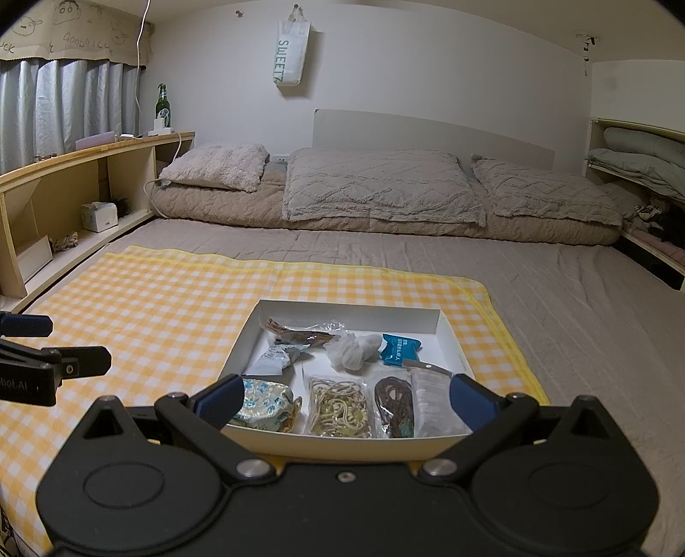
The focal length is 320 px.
Operator: Tell which is farther away: the white crumpled cloth at 352,354 or the blue-flowered pouch at 263,400.
Robot: I think the white crumpled cloth.
Operator: What distance separates the yellow checked cloth at 163,309 from the teal packet at 400,349?
Robot: It comes to 456 mm.
Operator: Check if the shallow white box at 351,309 is closer to camera than the grey sachet at 275,360. Answer yes or no.
Robot: No.
